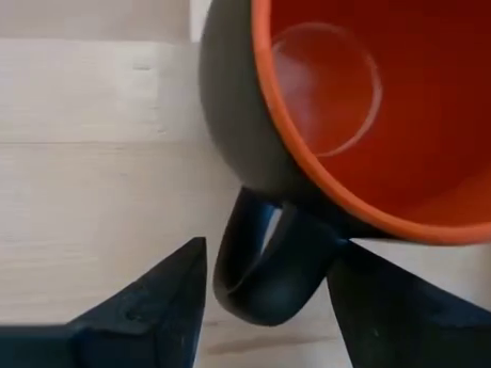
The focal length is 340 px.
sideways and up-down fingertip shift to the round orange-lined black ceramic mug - right: 4.6 centimeters, then up: 4.1 centimeters
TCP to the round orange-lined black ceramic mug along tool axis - 3.2 centimeters
